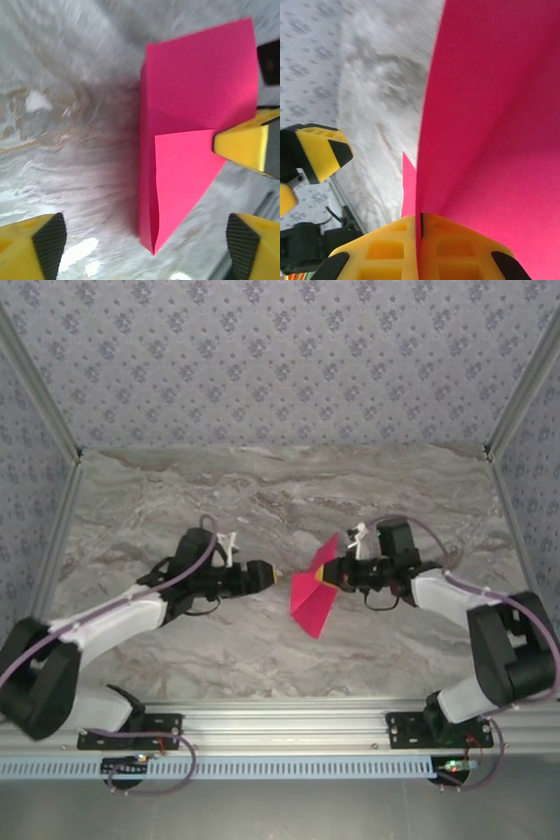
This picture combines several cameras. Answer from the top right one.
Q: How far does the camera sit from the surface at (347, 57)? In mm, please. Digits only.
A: 557
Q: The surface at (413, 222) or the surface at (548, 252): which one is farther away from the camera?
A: surface at (548, 252)
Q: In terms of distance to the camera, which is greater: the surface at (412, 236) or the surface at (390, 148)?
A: surface at (390, 148)
